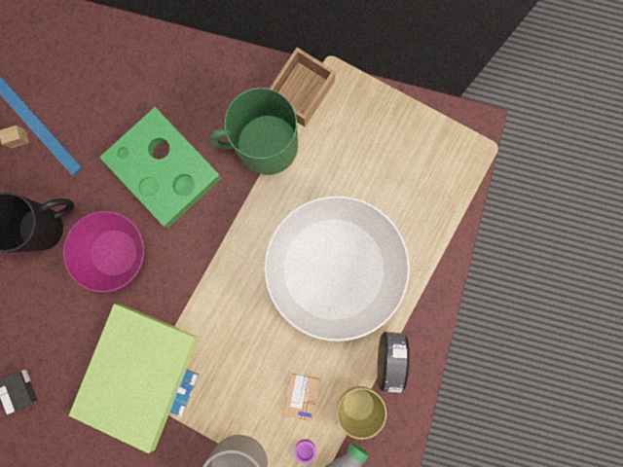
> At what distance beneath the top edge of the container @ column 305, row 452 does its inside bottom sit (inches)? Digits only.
0.5
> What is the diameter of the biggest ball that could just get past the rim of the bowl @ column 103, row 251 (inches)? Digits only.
4.5
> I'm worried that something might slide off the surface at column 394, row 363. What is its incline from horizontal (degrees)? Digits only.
5
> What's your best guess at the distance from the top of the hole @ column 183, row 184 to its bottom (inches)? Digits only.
0.8
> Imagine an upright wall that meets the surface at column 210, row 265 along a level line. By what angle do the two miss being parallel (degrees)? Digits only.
85
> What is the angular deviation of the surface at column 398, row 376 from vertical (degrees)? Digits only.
71
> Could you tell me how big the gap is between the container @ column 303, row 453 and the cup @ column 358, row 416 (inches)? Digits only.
2.3
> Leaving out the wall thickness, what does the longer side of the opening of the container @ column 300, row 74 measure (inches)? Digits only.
3.0
